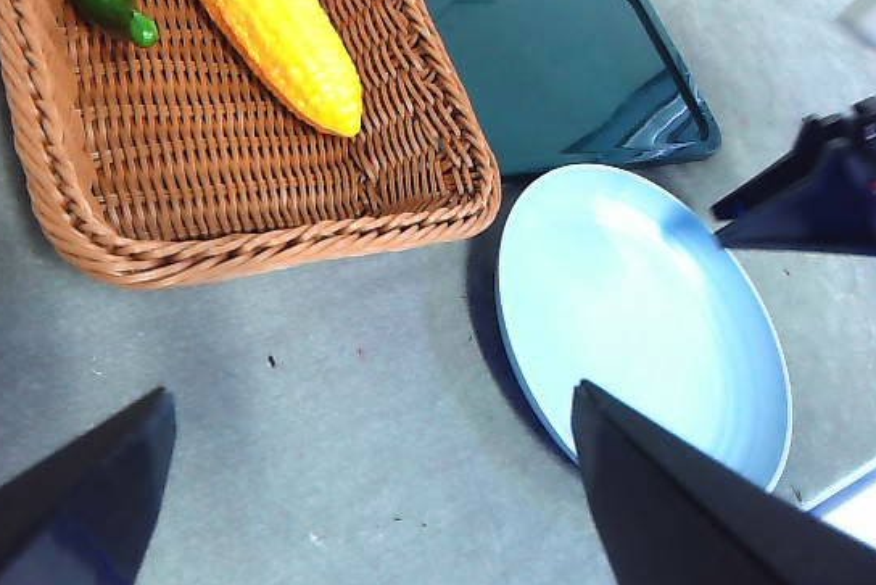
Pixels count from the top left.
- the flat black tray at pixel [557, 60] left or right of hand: Right
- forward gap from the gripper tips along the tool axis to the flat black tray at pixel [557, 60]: 40.9 cm
